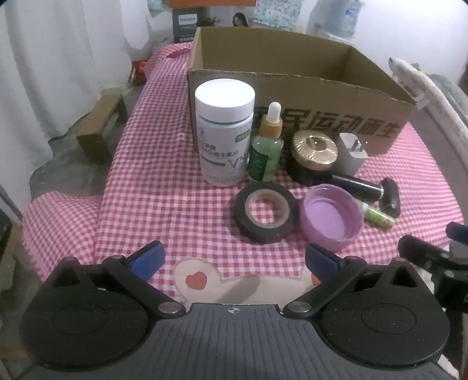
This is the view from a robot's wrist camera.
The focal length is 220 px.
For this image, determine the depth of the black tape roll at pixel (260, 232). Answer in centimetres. The black tape roll at pixel (260, 232) sits about 20 centimetres away.
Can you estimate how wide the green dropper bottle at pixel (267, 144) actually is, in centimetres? I'd put it at 3 centimetres.
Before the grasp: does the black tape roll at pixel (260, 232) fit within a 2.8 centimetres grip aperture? no
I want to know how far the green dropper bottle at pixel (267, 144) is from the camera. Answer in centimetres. About 20 centimetres.
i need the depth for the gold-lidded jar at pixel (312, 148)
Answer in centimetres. That's 22 centimetres.
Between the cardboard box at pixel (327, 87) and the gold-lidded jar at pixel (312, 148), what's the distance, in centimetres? 7 centimetres or so.
